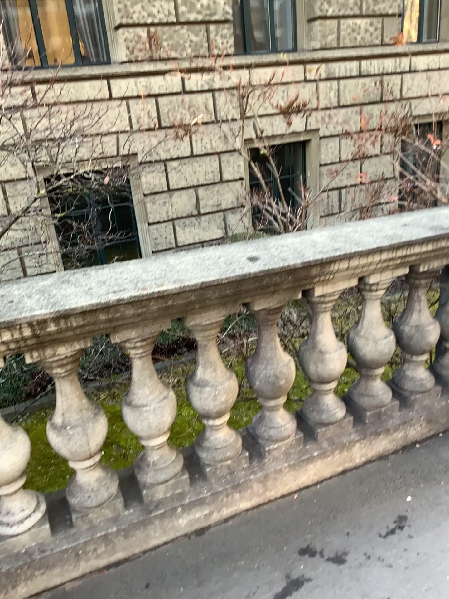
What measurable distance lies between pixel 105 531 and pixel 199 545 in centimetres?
36

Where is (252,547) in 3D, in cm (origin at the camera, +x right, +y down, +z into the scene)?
(11, 96, 185)

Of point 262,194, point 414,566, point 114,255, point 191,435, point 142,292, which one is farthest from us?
point 114,255

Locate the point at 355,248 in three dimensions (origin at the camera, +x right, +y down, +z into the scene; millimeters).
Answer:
(475, -162, 1778)

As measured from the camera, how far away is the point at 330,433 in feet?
6.99

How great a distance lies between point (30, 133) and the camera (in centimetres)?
196

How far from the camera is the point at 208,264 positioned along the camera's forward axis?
162cm

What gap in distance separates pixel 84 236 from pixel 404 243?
2.06m

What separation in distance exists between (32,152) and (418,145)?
2.07 meters

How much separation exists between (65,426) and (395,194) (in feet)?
6.34

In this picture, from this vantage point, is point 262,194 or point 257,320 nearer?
point 257,320

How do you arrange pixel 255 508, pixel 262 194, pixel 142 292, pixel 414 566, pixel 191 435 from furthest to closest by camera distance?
pixel 262 194 > pixel 191 435 > pixel 255 508 > pixel 414 566 > pixel 142 292

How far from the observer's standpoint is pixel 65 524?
1.72m

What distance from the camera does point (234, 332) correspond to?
3.11 metres

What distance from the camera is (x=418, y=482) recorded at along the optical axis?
6.91ft

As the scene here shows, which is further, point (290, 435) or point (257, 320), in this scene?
point (290, 435)

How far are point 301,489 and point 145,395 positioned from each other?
85 centimetres

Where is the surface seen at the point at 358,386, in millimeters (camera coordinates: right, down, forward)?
(603, 418, 2217)

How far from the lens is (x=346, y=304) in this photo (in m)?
2.06

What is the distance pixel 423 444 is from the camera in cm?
236

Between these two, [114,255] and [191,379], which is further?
[114,255]

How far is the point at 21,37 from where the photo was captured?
5.39 ft

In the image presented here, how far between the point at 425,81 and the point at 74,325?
117 inches
